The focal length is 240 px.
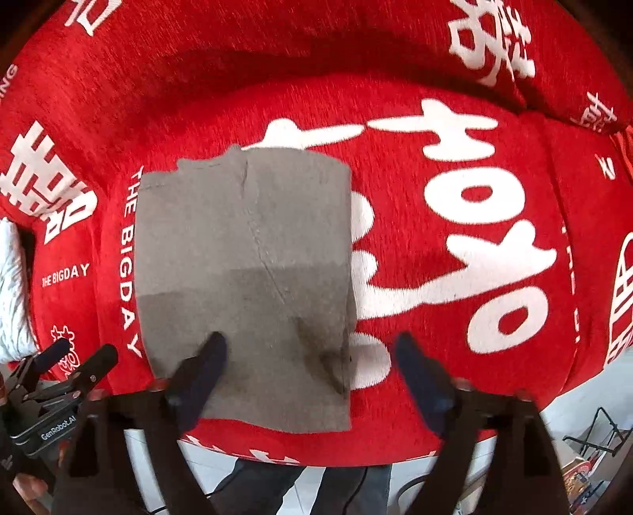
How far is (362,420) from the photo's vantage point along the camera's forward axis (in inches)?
8.21

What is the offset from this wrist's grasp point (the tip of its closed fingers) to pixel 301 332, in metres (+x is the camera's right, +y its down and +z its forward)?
(-0.009, 0.012, 0.053)

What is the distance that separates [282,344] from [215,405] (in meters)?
0.10

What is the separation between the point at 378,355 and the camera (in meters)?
0.21

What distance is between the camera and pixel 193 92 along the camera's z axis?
0.787 feet

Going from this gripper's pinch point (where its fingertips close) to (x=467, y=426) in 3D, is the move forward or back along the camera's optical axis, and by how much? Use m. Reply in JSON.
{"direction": "back", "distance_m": 0.077}

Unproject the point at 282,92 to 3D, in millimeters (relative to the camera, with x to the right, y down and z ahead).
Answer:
(-39, -238, 267)

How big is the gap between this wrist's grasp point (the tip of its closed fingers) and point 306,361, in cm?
6.5

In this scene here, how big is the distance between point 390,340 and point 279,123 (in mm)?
277

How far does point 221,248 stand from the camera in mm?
202

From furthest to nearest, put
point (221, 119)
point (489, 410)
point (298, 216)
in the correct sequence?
point (221, 119)
point (298, 216)
point (489, 410)

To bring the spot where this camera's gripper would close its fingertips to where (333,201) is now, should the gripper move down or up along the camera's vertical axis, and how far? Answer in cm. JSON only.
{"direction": "up", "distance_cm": 9.1}

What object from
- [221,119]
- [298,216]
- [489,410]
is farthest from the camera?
[221,119]

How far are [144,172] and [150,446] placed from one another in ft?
1.35

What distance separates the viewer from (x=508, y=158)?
20.9 cm

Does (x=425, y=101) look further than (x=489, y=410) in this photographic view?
Yes

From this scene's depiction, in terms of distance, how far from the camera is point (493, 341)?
0.616 ft

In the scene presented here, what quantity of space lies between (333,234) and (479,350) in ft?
0.60

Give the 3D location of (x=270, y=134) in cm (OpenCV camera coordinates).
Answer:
(-5.0, -16.5, 26.5)

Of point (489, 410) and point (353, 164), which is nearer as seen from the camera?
point (489, 410)

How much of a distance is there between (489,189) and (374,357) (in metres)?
0.22

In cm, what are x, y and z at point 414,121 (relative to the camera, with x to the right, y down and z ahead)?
(12.3, -17.6, 23.5)

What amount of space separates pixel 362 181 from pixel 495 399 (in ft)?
0.72

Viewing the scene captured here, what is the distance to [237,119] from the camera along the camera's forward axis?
0.923ft

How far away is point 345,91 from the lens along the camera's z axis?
25.7 centimetres

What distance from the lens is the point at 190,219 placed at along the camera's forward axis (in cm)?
21.7
